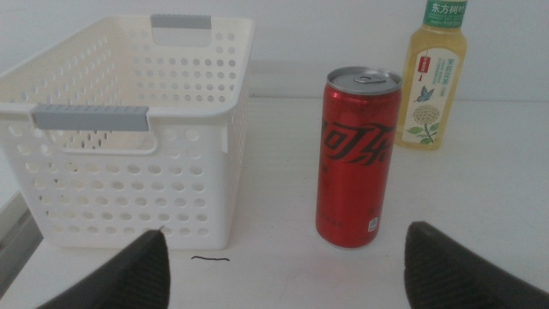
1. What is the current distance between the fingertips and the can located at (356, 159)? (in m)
Approx. 0.178 metres.
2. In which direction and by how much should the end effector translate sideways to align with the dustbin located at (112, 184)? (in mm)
121 millimetres left.
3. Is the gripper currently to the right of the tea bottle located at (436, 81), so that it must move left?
Nope.
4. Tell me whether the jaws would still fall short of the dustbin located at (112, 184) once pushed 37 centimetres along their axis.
Nope.
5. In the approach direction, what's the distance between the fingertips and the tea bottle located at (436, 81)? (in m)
Approx. 0.330 metres.
